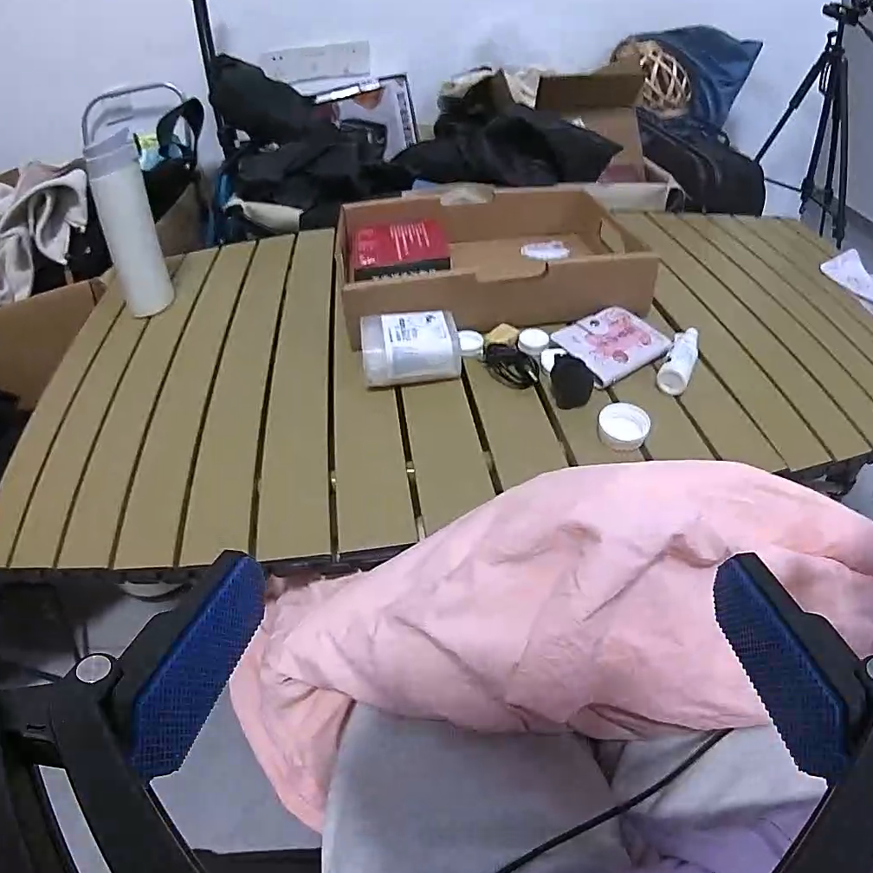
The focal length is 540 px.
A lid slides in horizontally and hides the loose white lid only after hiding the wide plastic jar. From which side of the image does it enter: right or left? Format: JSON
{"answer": "left"}

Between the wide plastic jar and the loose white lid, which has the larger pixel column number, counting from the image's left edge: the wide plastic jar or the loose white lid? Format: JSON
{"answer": "the loose white lid"}

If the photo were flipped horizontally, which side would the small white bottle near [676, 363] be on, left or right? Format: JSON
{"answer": "left"}

